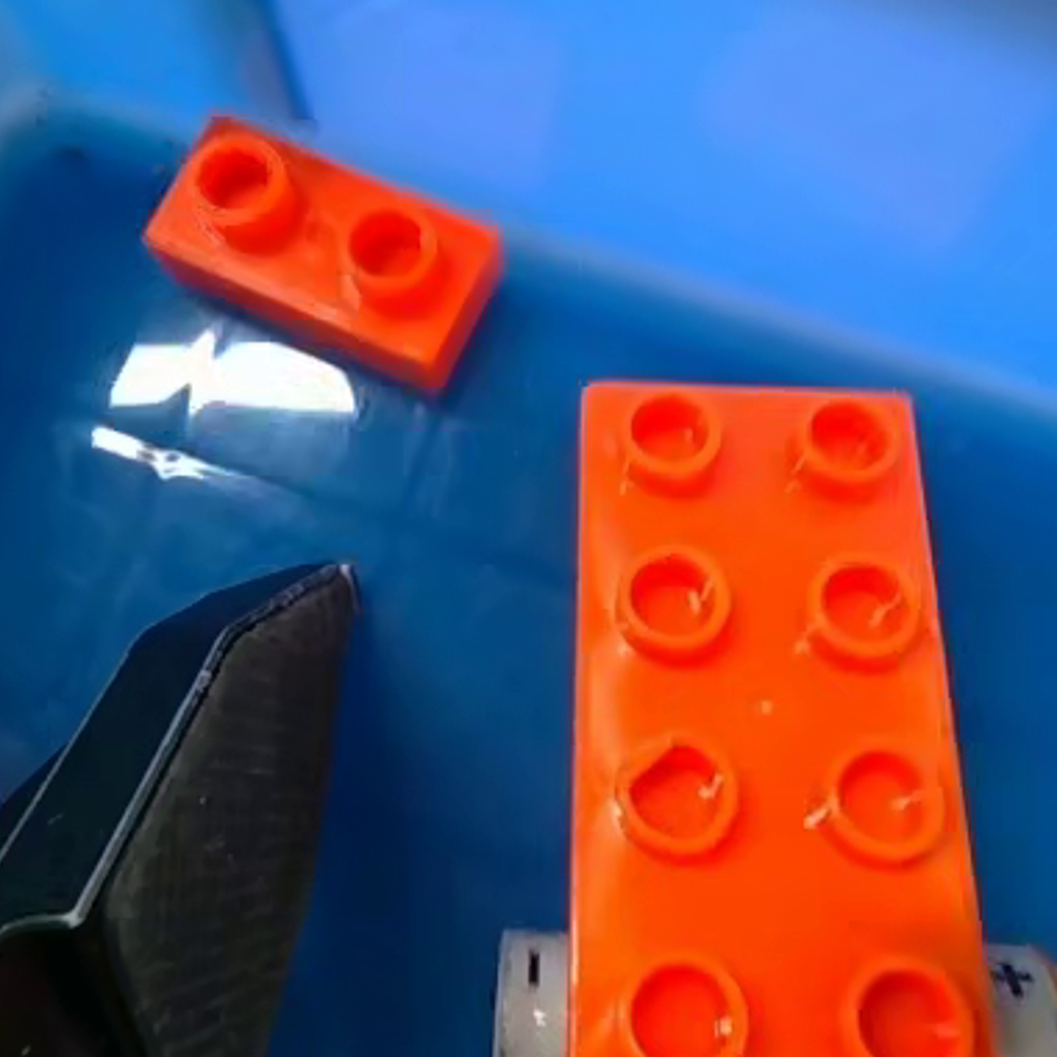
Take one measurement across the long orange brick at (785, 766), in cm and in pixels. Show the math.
Real size: about 2.9 cm
Endpoints: (574, 761), (958, 771)
Size in pixels = sqrt((958 - 574)^2 + (771 - 761)^2) = 384 px
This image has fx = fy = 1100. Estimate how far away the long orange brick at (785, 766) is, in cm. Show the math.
Distance from the camera = focal length * real size / size in pixels = 1100 * 2.9 / 384 = 8.3 cm
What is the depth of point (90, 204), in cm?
11.8
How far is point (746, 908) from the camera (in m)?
0.078
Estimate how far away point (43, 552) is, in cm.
10.8
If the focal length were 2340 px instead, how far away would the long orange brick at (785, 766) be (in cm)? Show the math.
Distance from the camera = focal length * real size / size in pixels = 2340 * 2.9 / 384 = 17.7 cm
